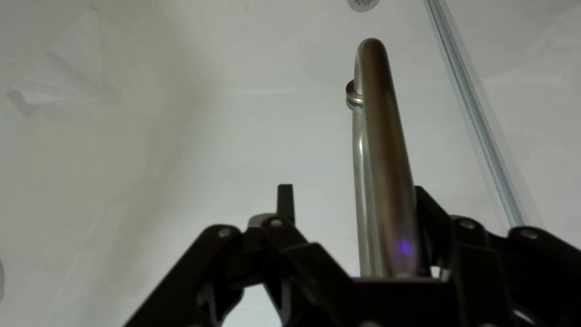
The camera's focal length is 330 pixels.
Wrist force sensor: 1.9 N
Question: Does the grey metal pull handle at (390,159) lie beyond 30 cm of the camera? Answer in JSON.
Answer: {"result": false}

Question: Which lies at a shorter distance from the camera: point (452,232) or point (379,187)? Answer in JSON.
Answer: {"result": "point (452,232)"}

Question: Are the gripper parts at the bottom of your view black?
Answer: Yes, the gripper parts at the bottom of my view are black.

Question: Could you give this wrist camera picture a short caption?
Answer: Black gripper at a shiny metal handle

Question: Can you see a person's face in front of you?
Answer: No, there is no person's face in view.

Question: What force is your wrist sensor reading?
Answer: My wrist force sensor is reading 1.9 N.

